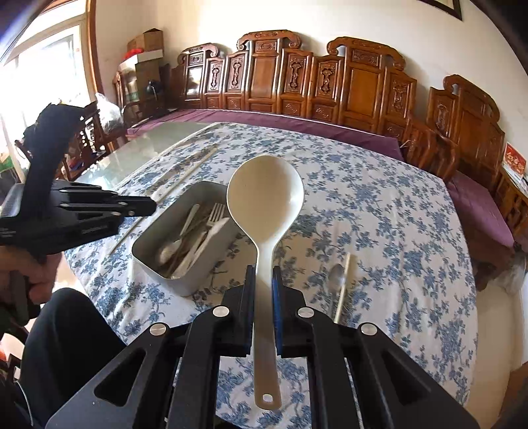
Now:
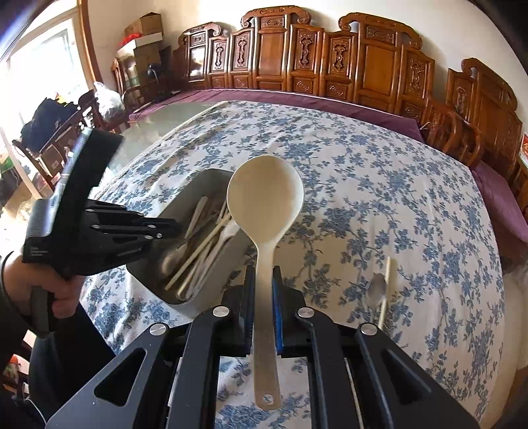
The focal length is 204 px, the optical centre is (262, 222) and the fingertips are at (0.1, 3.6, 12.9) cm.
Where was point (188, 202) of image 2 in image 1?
[183, 208]
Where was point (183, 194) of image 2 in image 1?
[179, 202]
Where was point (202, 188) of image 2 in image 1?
[195, 197]
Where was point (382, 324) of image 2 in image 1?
[341, 306]
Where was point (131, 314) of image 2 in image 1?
[131, 295]
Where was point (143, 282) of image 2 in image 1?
[143, 268]
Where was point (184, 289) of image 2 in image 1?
[176, 271]
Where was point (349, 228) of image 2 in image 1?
[315, 230]
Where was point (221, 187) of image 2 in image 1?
[211, 197]
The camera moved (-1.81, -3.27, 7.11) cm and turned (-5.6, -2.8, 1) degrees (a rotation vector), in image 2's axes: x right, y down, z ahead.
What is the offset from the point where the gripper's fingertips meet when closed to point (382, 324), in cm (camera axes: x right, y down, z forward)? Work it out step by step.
Match in image 1: (341, 306)
Lens distortion: too large to triangulate
Estimated depth ≈ 19.5 cm
Right of the camera ≈ 14.6 cm
Down from the camera ≈ 12.5 cm
Offset = (right, down, depth) - fingertips = (14.6, 12.5, 19.5) - (0.1, 3.6, 12.9) = (14.5, 8.9, 6.6) cm
Between the fingers? no
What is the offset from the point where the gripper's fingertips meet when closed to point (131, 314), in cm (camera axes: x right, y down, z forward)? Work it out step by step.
Match in image 1: (131, 295)
Lens distortion: too large to triangulate
Estimated depth ≈ 22.3 cm
Right of the camera ≈ -18.7 cm
Down from the camera ≈ 13.1 cm
Offset = (right, down, depth) - fingertips = (-18.7, 13.1, 22.3) - (0.1, 3.6, 12.9) = (-18.8, 9.5, 9.4) cm
Between the fingers? no
